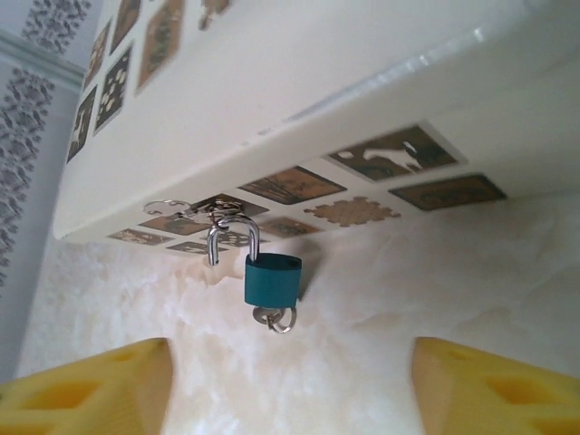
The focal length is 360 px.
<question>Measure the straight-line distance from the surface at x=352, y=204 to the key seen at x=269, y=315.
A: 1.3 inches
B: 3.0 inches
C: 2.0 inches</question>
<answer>B</answer>
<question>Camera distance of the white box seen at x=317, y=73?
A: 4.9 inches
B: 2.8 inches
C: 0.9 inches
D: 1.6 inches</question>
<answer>B</answer>
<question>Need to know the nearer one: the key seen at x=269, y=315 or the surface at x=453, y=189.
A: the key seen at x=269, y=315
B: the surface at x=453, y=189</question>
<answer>B</answer>
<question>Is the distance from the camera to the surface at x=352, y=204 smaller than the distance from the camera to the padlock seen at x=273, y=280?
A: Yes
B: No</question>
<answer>A</answer>
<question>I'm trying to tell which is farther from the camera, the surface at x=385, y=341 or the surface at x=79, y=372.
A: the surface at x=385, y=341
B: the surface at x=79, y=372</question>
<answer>A</answer>
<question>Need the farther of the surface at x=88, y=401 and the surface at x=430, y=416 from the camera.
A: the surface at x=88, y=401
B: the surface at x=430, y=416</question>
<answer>B</answer>
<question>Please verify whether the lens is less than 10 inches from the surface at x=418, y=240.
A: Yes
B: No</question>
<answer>A</answer>
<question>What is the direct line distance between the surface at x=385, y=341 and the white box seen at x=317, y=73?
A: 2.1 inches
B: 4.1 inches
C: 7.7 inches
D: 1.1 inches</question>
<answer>B</answer>
